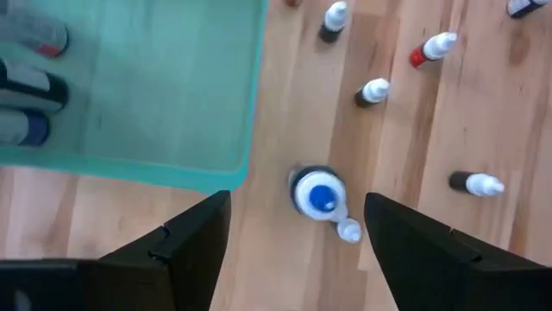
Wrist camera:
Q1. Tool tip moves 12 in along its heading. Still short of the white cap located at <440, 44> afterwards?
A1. No.

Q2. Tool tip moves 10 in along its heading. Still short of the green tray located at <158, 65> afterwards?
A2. No.

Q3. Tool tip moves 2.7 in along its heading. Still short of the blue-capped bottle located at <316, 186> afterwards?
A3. No.

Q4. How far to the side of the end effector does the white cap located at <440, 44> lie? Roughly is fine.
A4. 5 in right.

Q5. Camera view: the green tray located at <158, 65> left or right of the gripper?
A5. Left.

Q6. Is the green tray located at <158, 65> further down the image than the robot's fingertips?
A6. No.

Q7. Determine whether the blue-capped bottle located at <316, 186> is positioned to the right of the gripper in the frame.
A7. Yes.

